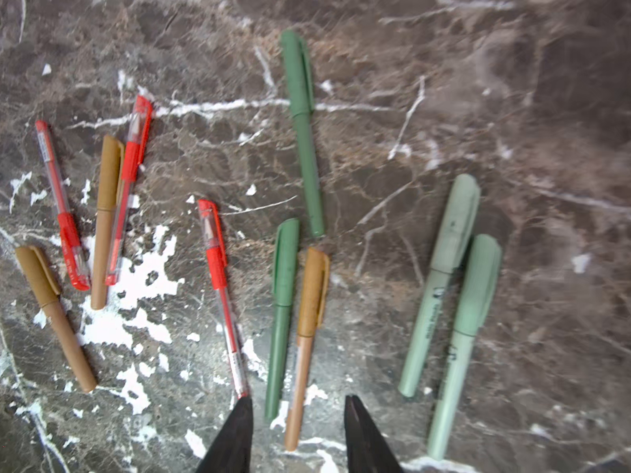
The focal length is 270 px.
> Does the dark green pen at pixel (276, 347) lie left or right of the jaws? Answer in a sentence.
With the gripper as reference, the dark green pen at pixel (276, 347) sits to the left.
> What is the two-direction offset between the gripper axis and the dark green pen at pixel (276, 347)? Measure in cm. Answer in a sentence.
It's 1.3 cm left and 6.4 cm down in the gripper's frame.
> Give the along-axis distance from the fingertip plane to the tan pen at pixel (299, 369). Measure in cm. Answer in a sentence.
The along-axis distance from the fingertips to the tan pen at pixel (299, 369) works out to 6.6 cm.
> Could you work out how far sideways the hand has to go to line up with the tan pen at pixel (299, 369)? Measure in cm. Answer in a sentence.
Lining my fingers up with the tan pen at pixel (299, 369) takes a sideways move of 0.4 cm right.
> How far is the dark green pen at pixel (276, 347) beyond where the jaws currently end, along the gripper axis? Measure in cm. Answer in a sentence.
Depth-wise, along the approach, the dark green pen at pixel (276, 347) lies in front of the fingers by 7.5 cm.
